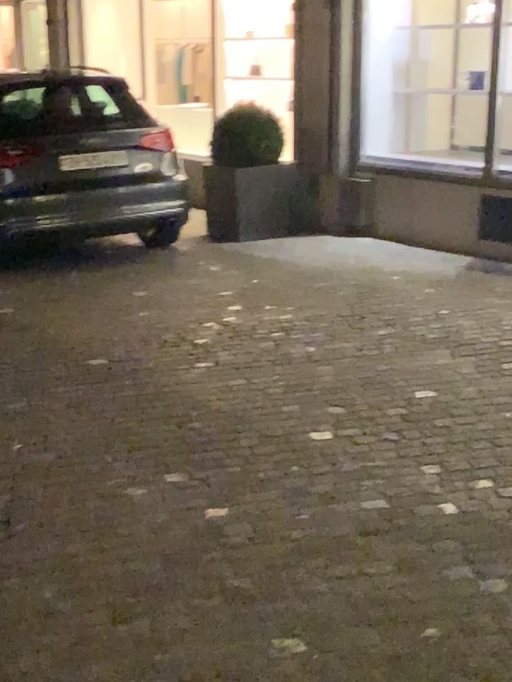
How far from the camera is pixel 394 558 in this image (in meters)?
3.42

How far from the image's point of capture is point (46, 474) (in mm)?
4267

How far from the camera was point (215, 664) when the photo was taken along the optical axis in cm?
284

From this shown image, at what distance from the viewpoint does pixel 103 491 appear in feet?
13.4

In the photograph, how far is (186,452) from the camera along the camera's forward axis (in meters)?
4.45

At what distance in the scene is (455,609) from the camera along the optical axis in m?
3.09
